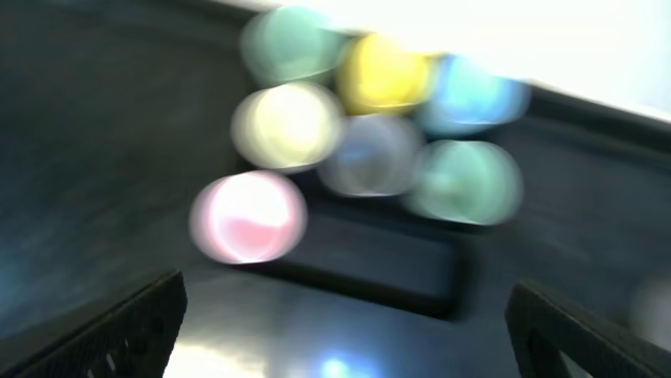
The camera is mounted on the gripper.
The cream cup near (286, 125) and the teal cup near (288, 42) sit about 76 mm from each other.
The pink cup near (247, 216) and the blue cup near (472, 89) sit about 240 mm from each other.
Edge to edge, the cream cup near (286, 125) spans 75 mm.
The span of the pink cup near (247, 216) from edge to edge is 74 mm.
